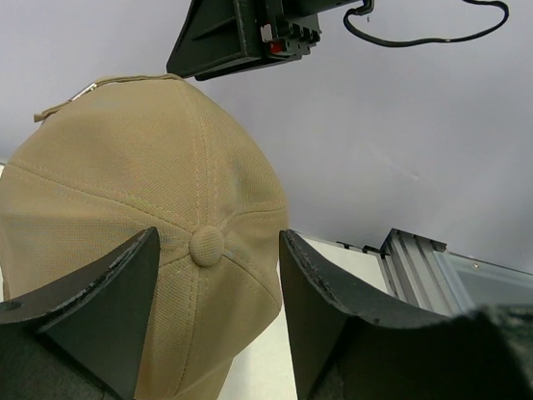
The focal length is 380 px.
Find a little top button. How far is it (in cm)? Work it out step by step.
Position in the image: (208, 240)
Endpoints: (206, 226), (206, 266)
Size in the image = 266 - 226 = 40 px
Actual size ≈ 1.7 cm
Depth = focal length × actual size / size in the image = 380 × 1.7 / 40 = 16.1 cm
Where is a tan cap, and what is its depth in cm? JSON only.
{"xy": [141, 153], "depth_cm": 16.7}
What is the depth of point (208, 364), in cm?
17.7
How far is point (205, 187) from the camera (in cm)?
17.0
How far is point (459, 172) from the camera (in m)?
0.54
